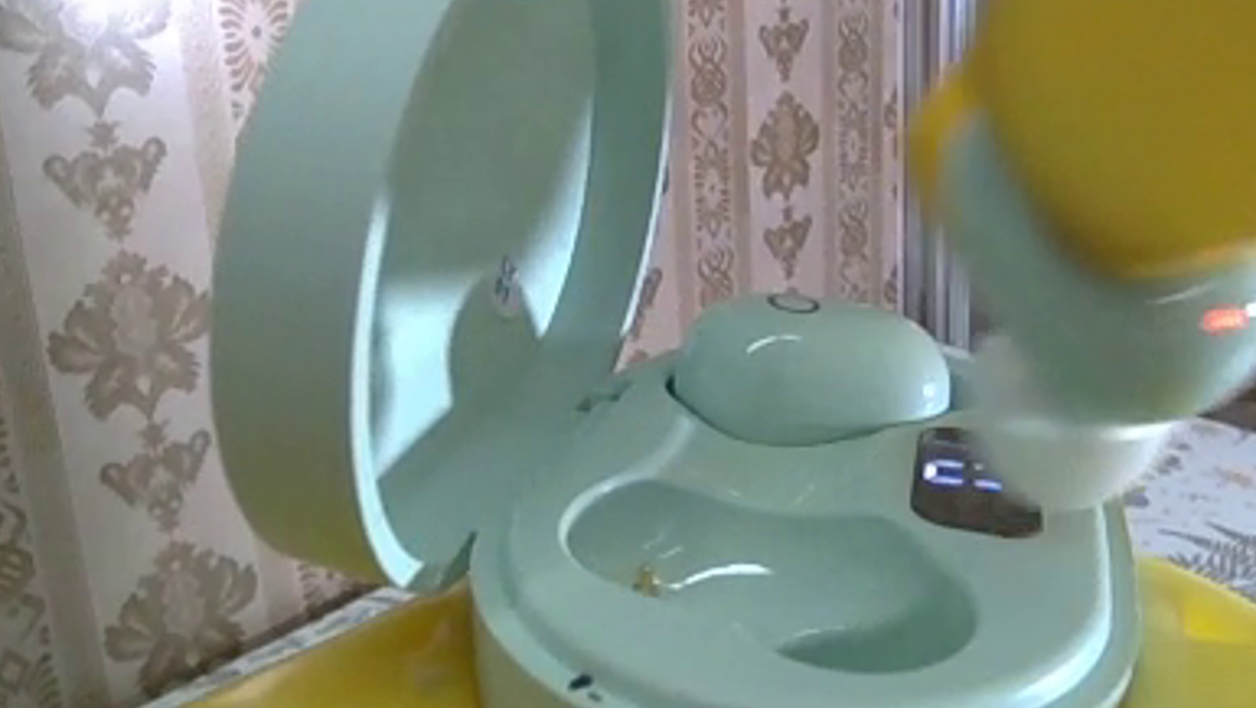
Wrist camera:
[request] Guess the length of the seated bud. Use m.
[reply] ~0.021 metres
